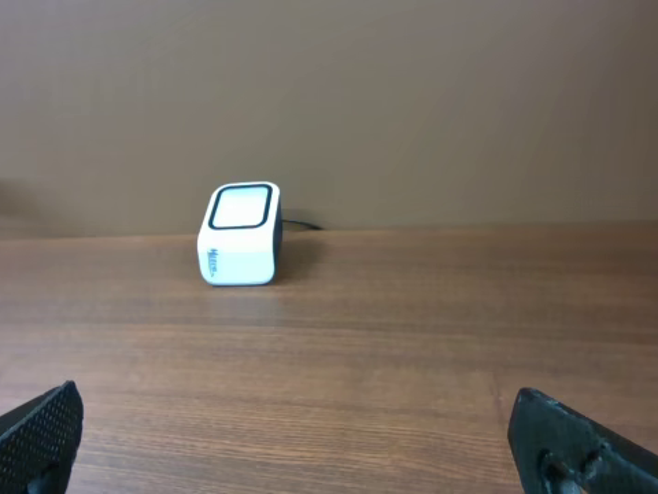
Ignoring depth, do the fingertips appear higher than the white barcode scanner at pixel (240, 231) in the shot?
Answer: No
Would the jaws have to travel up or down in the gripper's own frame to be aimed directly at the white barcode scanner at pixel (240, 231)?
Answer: Down
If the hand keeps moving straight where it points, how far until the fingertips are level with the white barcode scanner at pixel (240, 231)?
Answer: 40 centimeters
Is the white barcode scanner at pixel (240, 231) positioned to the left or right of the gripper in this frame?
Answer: Left
